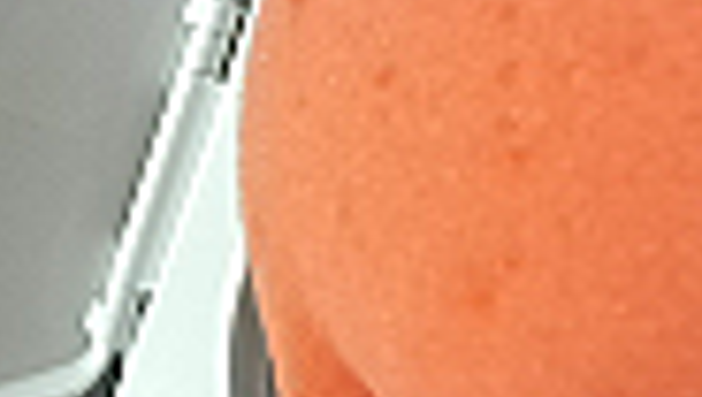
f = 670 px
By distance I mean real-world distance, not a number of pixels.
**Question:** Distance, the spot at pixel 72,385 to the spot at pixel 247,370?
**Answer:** Approximately 11.5 cm.

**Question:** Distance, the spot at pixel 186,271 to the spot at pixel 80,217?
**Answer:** Approximately 6.8 cm.

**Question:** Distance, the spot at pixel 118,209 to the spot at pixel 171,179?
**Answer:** Approximately 4.0 cm.

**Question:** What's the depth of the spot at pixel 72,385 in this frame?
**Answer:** I'd say 39.9 cm.

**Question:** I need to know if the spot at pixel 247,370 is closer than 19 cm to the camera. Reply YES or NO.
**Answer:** NO

